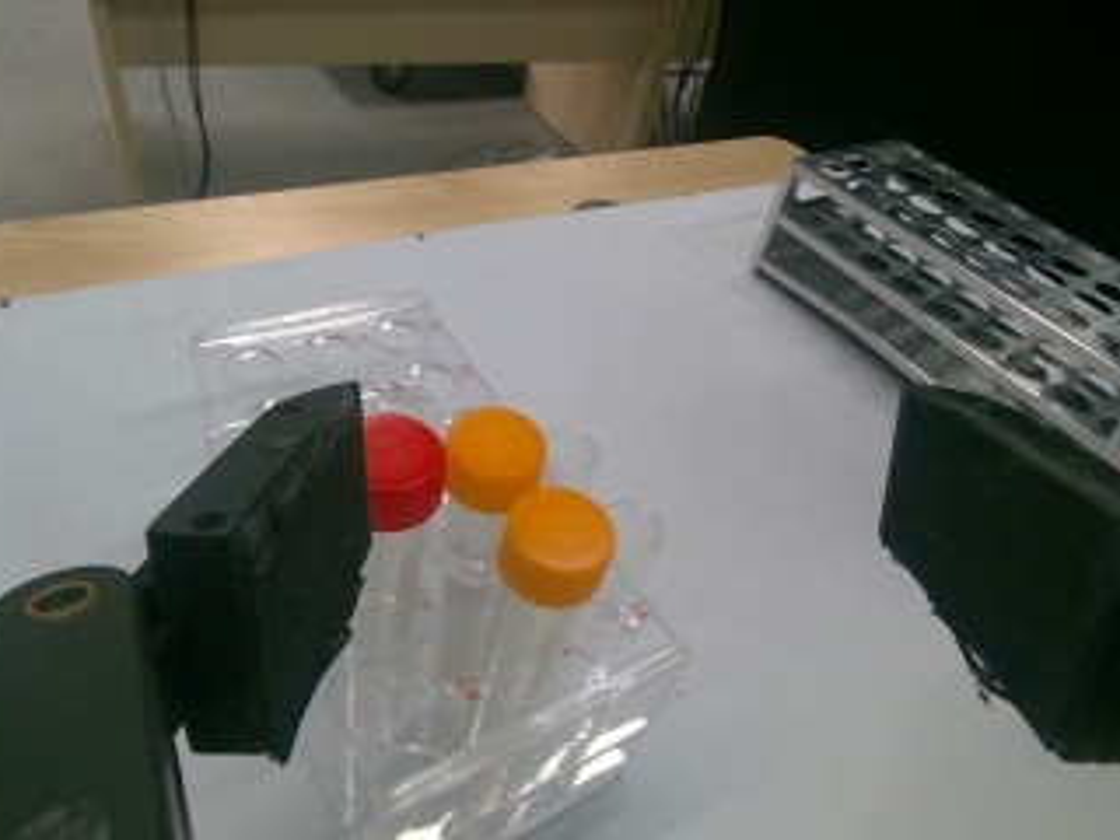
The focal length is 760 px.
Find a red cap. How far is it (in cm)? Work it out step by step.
Location: (404, 446)
Edges: (404, 418), (404, 530)
Span in the image = 530 - 418 = 112 px
Physical span ~ 2.1 cm
Distance = focal length * physical span / span in the image = 760 * 2.1 / 112 = 14.2 cm
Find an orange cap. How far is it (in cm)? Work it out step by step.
Location: (558, 547)
Edges: (537, 604), (575, 492)
Span in the image = sqrt((575 - 537)**2 + (604 - 492)**2) = 118 px
Physical span ~ 2.2 cm
Distance = focal length * physical span / span in the image = 760 * 2.2 / 118 = 14.2 cm
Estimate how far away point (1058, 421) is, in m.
0.334
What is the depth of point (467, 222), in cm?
48.5
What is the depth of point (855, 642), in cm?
28.0
